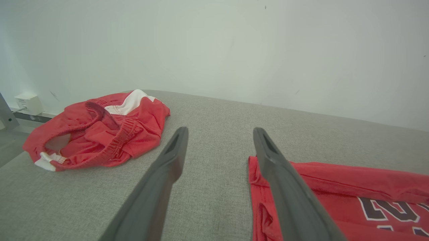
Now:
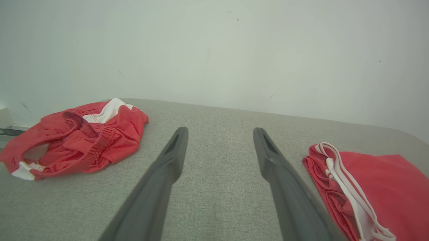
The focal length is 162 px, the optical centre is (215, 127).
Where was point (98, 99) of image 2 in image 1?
[121, 89]
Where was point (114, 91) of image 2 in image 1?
[136, 83]
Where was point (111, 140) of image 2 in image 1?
[132, 134]
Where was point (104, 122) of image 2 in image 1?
[125, 113]
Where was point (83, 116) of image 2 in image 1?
[105, 107]
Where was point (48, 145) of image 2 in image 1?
[70, 135]
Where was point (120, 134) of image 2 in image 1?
[141, 128]
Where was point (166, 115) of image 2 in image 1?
[188, 108]
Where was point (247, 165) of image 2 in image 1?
hidden
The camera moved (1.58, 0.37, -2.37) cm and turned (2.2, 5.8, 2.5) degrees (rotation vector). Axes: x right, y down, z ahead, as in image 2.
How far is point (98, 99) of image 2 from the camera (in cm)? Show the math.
Same point in image 1: (121, 89)
Lens distortion: small
Without the rotation = (121, 89) rotated by (-2.2, -5.8, -2.5) degrees = (97, 98)
Disparity in x = 97 - 98 = -1 px, too small to triangulate
Estimated depth ≈ 64.4 cm
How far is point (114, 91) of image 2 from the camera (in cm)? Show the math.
Same point in image 1: (136, 83)
Lens distortion: small
Without the rotation = (136, 83) rotated by (-2.2, -5.8, -2.5) degrees = (114, 91)
Disparity in x = 114 - 114 = 0 px, too small to triangulate
Estimated depth ≈ 63.1 cm
